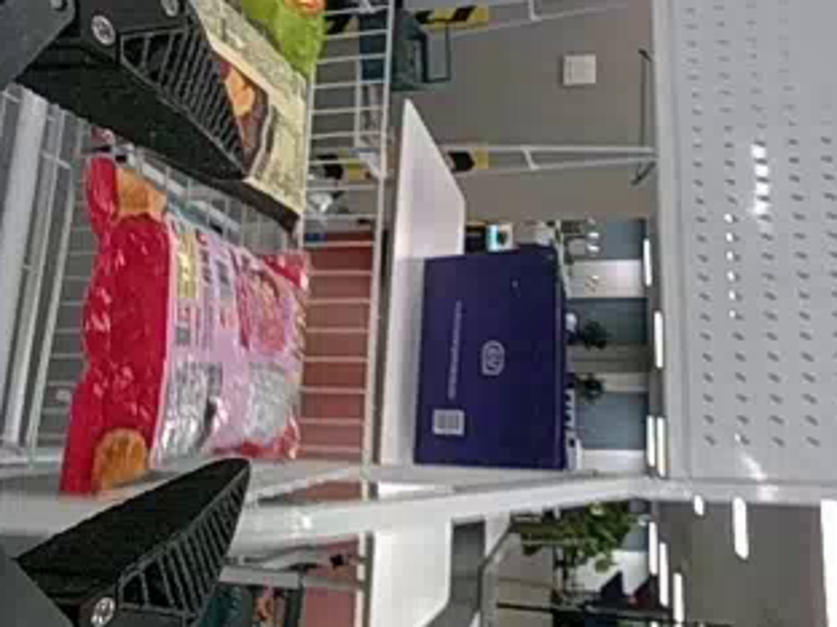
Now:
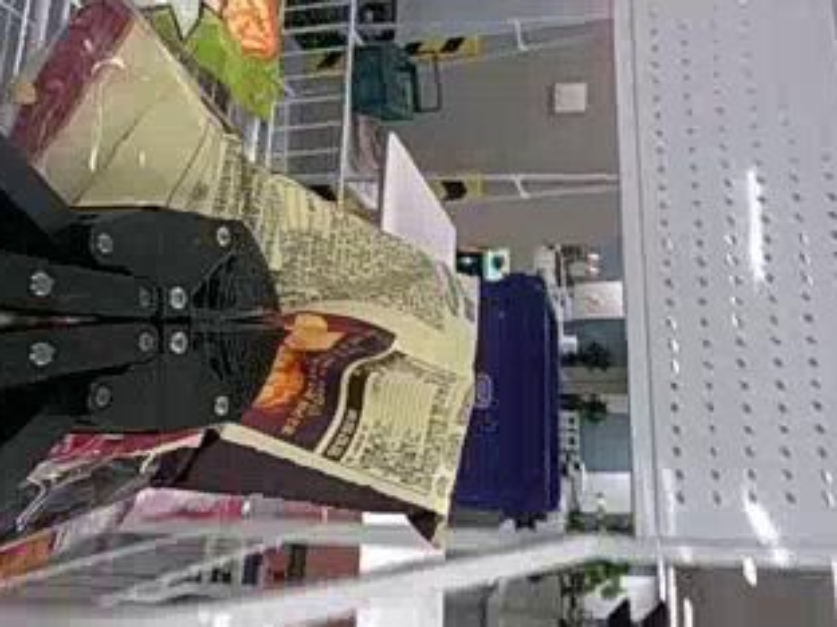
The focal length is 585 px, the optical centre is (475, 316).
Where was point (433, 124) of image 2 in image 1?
[442, 94]
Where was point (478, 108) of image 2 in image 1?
[489, 78]
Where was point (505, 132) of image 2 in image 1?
[515, 104]
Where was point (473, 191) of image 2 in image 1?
[481, 164]
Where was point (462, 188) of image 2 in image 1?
[470, 161]
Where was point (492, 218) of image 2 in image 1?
[501, 191]
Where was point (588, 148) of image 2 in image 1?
[598, 121]
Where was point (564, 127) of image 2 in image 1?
[574, 98]
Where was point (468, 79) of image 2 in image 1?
[478, 49]
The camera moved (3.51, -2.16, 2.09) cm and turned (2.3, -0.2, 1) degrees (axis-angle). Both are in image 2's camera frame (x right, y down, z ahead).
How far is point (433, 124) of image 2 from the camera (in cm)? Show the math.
Same point in image 1: (442, 94)
Lens distortion: small
With the camera's turn undone = (442, 94) rotated by (-2.3, 0.2, -1) degrees = (441, 121)
Disparity in x = 441 - 433 = 8 px, too small to triangulate
Estimated depth ~ 246.7 cm
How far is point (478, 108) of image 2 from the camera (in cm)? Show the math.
Same point in image 1: (489, 78)
Lens distortion: small
With the camera's turn undone = (489, 78) rotated by (-2.3, 0.2, -1) degrees = (487, 105)
Disparity in x = 487 - 478 = 9 px, too small to triangulate
Estimated depth ~ 242.2 cm
